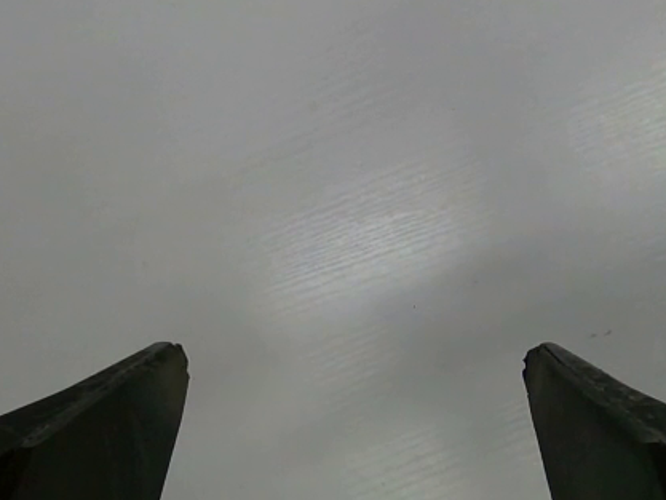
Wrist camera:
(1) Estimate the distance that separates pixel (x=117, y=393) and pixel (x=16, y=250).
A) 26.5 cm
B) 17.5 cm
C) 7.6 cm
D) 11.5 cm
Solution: A
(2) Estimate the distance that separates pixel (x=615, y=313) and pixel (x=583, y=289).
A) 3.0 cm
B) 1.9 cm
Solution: B
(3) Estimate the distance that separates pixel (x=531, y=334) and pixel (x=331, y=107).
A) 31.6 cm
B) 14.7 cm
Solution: B
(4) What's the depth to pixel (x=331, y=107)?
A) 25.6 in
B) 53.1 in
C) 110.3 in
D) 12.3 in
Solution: D
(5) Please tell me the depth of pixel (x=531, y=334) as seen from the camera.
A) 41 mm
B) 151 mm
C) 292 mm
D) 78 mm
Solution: C
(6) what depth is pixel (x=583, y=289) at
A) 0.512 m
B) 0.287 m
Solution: B
